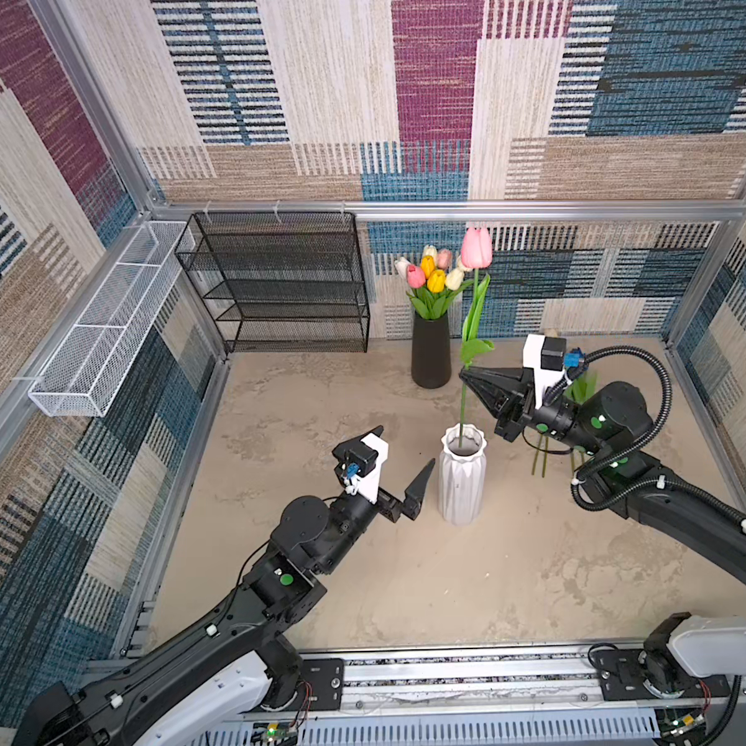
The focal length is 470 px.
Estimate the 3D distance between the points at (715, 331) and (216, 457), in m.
1.177
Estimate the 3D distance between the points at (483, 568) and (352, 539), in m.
0.348
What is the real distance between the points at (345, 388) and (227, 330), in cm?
36.5
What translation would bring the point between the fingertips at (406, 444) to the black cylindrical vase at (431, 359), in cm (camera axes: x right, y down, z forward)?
3.7, -15.2, 42.1
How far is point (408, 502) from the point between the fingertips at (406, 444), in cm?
9.5
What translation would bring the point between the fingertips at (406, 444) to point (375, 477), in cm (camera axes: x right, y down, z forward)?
-3.3, 2.9, -10.6
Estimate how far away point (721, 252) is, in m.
1.062
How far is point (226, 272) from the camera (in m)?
1.086
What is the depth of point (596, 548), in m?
0.900
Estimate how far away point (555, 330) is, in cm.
125.7
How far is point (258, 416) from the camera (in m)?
1.087
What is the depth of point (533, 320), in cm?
125.1
